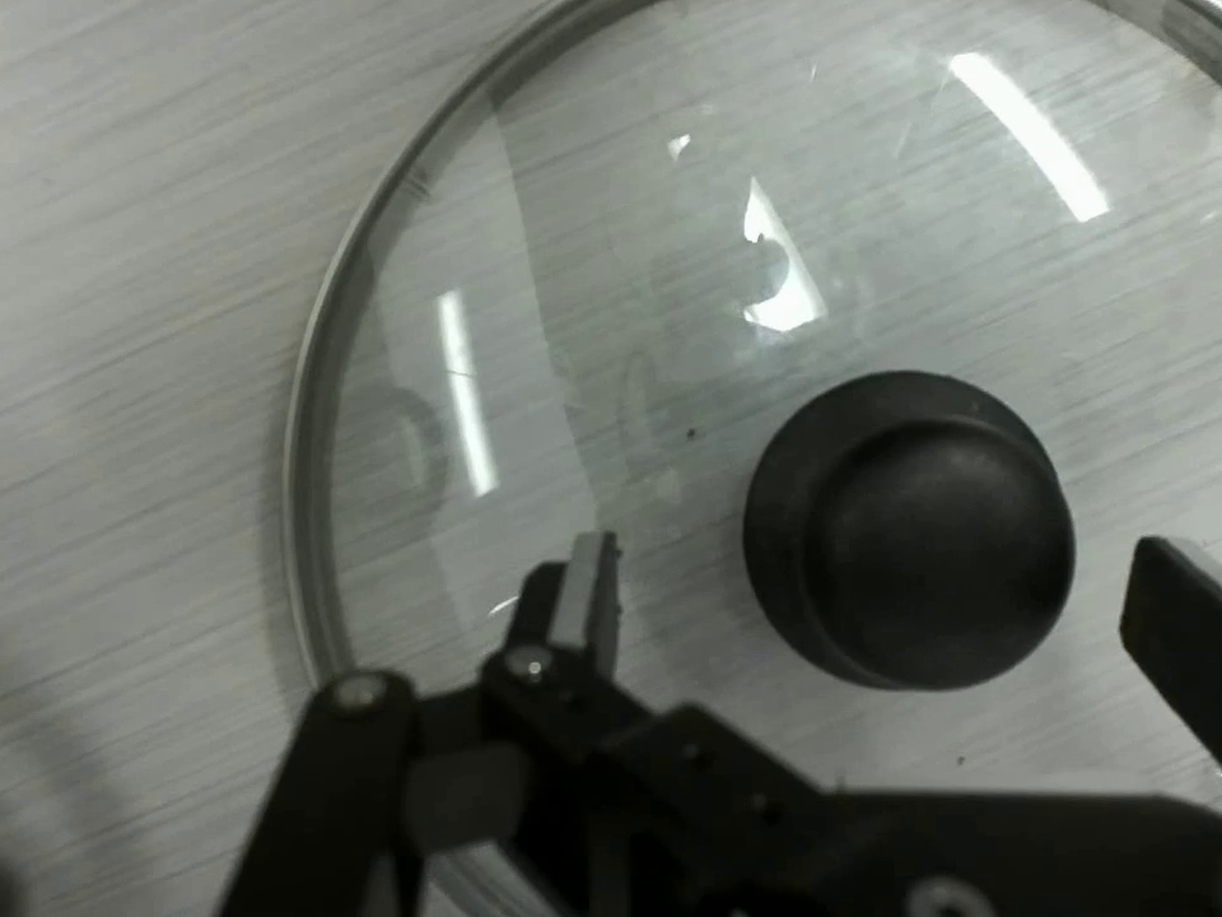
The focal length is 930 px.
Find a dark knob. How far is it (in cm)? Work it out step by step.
Position in the image: (909, 536)
Edges: (744, 531), (1072, 531)
Apparent size = 1072 − 744 = 328 px
Actual size ≈ 6.4 cm
Depth = focal length × actual size ÷ apparent size = 930 × 6.4 ÷ 328 = 18.1 cm
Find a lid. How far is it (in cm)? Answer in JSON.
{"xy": [1016, 218], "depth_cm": 21.2}
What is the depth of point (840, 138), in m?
0.209
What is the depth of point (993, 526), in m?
0.167
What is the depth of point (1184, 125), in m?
0.210
